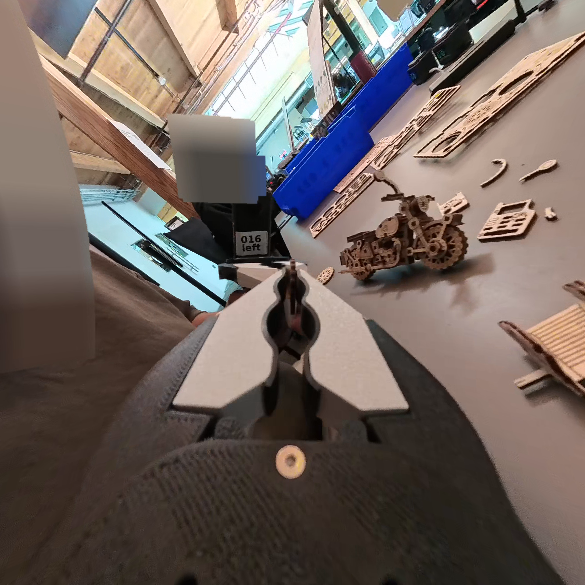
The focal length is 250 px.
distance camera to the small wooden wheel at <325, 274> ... 34.9 centimeters
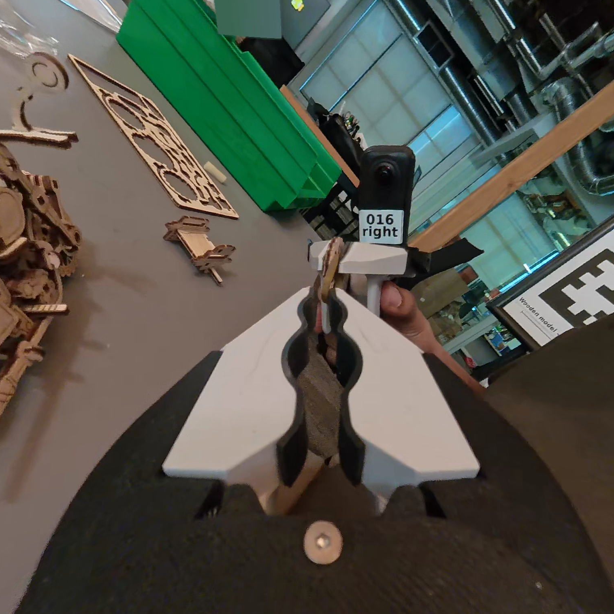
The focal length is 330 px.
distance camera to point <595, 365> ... 22.7 centimeters
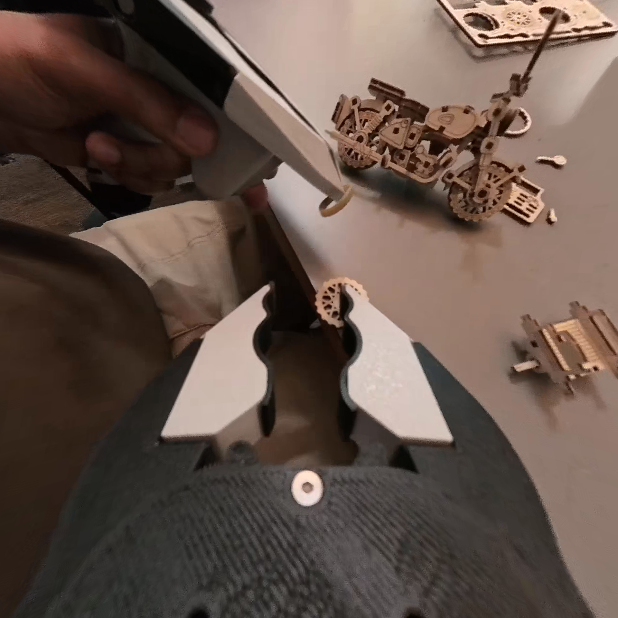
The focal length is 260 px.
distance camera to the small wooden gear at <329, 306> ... 15.2 centimeters
